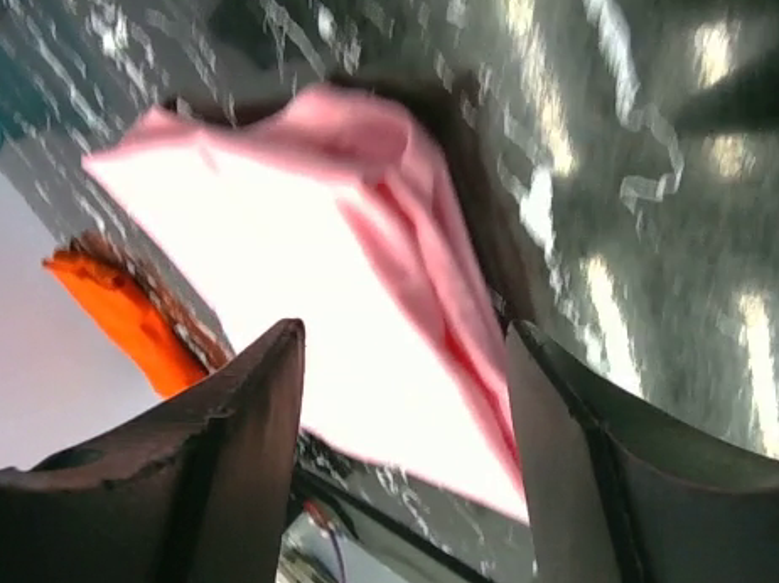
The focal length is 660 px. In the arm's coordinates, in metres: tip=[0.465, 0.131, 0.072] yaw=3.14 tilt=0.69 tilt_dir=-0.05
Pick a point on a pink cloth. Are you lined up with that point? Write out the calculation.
Pink cloth: at (407, 364)
Spot straight below the gripper: (549, 183)
Gap right in the image ~ -0.036 m
Gap up in the image ~ -0.102 m
Image right, in the arm's axes = (cos(yaw), sin(yaw)) = (cos(3.14), sin(3.14)) = (-1.000, 0.002)
Image up, in the arm's axes = (-sin(yaw), cos(yaw)) = (-0.002, -1.000)
Move = gap right * image right + gap up * image up = -0.036 * (-1.000, 0.002) + (-0.102) * (-0.002, -1.000) = (0.036, 0.102) m
Target = tip + move = (0.465, 0.131) + (0.036, 0.102) = (0.501, 0.233) m
Length of the move = sqrt(0.036**2 + 0.102**2) = 0.108 m
Lined up (within 0.02 m)? 0.108 >= 0.02, so no
